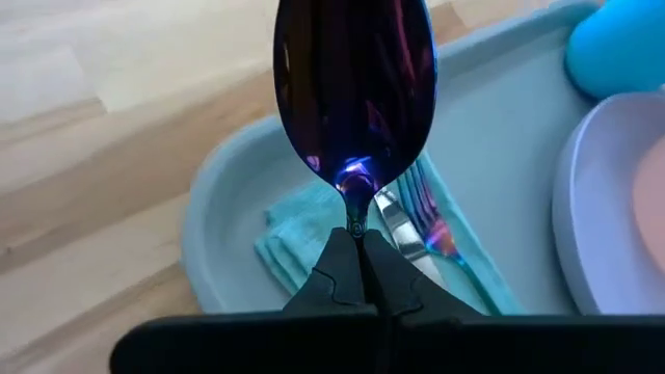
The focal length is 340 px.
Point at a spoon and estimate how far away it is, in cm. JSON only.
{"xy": [354, 62], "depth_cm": 8.9}
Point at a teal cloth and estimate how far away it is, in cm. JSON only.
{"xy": [303, 217], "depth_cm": 19.4}
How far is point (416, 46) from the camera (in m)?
0.087
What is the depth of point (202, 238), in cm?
16.2
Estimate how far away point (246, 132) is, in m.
0.182
